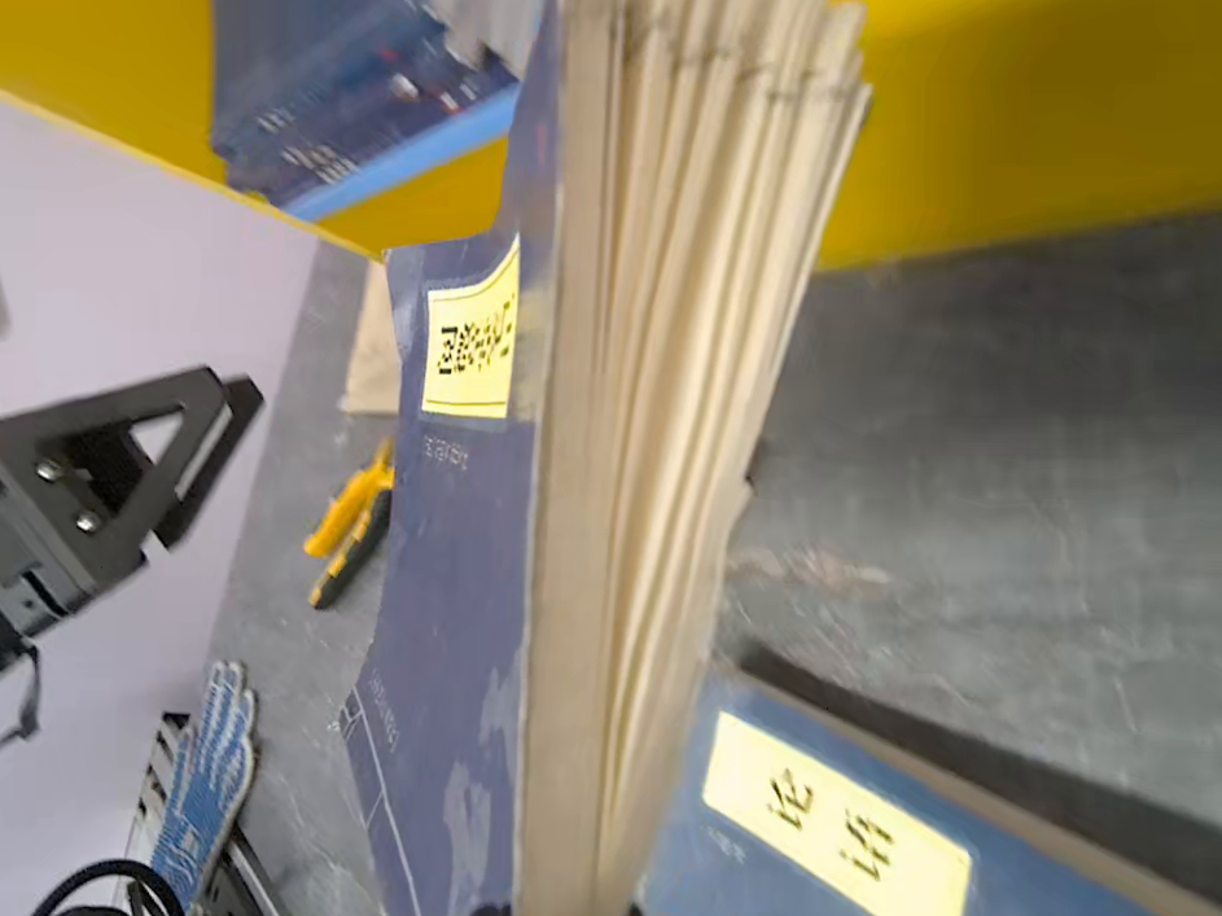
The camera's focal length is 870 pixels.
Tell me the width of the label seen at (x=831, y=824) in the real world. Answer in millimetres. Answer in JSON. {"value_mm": 34}
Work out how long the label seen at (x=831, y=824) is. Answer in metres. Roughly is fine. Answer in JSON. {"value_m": 0.09}
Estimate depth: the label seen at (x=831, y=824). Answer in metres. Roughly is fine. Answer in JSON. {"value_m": 0.27}
